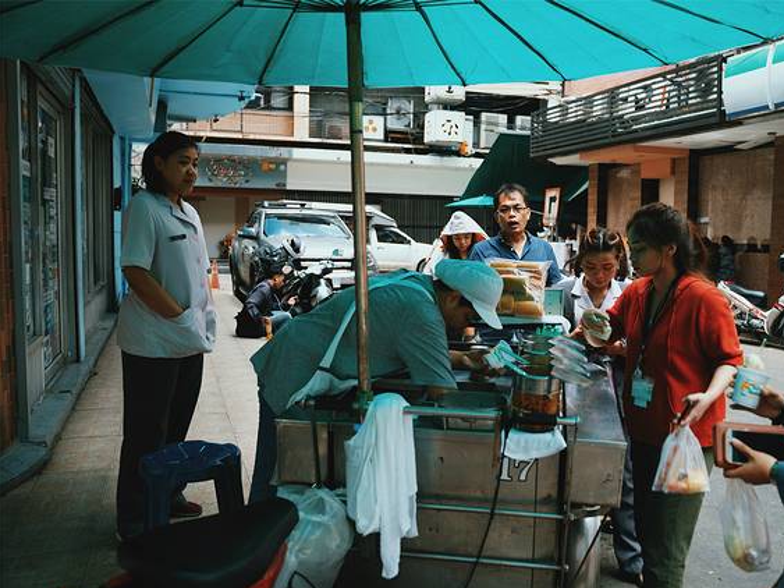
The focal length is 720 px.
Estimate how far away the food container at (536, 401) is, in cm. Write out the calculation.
Edge pixels: (535, 374), (535, 432)
Physical size ≈ 18.4 cm
Size in the image = 432 − 374 = 58 px
Distance from the camera = focal length × physical size ÷ size in the image = 720 × 18.4 ÷ 58 = 228.4 cm
